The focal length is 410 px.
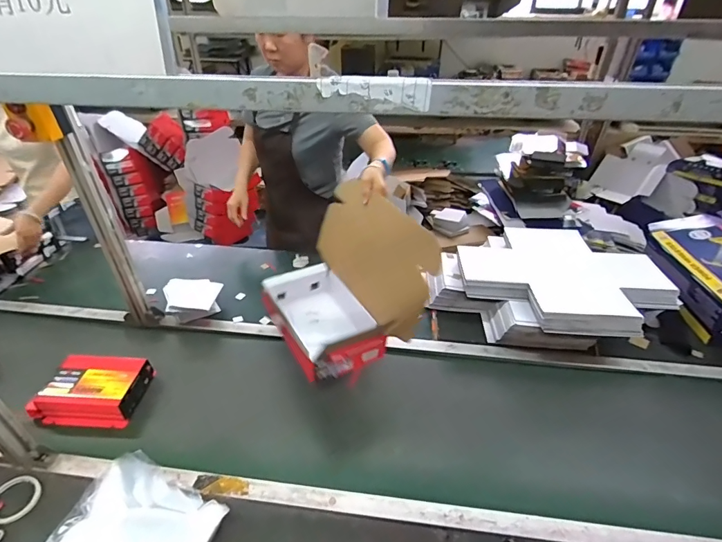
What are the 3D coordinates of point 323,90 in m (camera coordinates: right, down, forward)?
(-0.030, -0.141, 0.320)

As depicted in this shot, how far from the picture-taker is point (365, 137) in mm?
1282

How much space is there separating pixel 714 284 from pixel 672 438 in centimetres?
46.6

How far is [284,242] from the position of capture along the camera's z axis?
1684mm

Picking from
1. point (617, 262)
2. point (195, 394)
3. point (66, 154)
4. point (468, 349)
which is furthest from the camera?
point (617, 262)

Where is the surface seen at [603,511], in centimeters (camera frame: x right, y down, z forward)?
(69.9, 69.4, 116.5)

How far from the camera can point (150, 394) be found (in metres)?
1.01

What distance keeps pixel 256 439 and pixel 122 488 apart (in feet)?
1.09

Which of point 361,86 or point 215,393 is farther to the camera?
point 215,393

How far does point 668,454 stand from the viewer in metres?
1.14

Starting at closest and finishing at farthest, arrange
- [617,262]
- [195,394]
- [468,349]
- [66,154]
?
[66,154], [195,394], [468,349], [617,262]

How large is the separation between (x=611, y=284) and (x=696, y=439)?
0.48 metres

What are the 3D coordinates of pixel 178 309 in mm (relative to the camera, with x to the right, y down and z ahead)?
(-544, 114, 1195)

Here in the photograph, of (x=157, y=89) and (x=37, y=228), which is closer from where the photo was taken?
(x=157, y=89)

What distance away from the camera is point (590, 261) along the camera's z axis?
1324 mm

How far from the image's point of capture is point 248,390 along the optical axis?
107.0 centimetres

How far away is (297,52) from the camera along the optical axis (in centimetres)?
120.0

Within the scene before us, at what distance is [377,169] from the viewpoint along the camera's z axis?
1068 millimetres

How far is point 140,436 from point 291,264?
73.1 cm

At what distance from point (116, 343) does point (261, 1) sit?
0.97 metres

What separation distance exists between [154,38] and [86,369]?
37.65 inches

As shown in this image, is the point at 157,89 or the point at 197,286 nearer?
the point at 157,89

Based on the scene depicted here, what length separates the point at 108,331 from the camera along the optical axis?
3.916 feet
